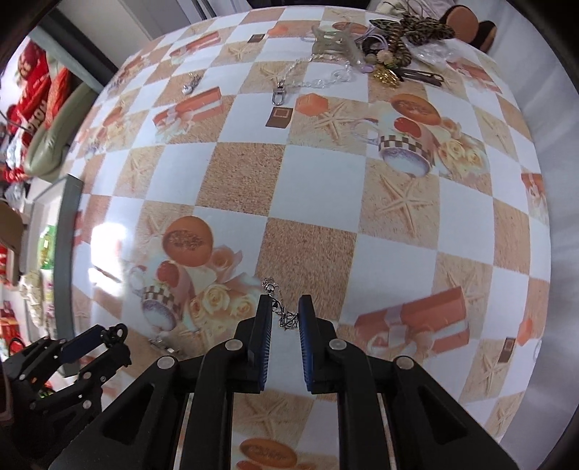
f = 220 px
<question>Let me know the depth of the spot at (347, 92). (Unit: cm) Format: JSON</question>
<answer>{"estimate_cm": 16.9}</answer>
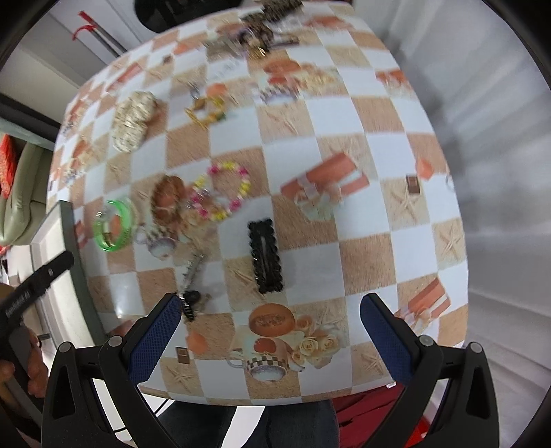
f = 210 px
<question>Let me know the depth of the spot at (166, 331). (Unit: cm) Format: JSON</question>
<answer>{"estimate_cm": 9.0}</answer>
